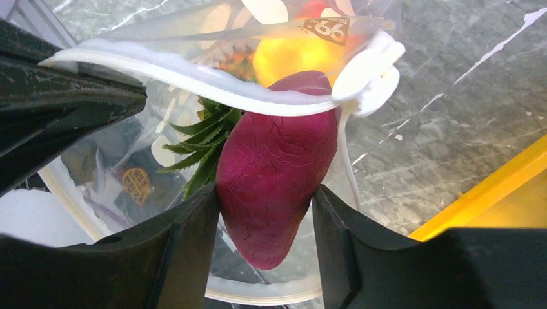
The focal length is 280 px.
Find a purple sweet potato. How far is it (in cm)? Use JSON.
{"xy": [280, 148], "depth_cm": 11.5}
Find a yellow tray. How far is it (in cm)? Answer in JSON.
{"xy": [504, 208], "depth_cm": 29.1}
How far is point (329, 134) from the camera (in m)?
0.116
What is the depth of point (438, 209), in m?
0.312
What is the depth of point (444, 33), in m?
0.287
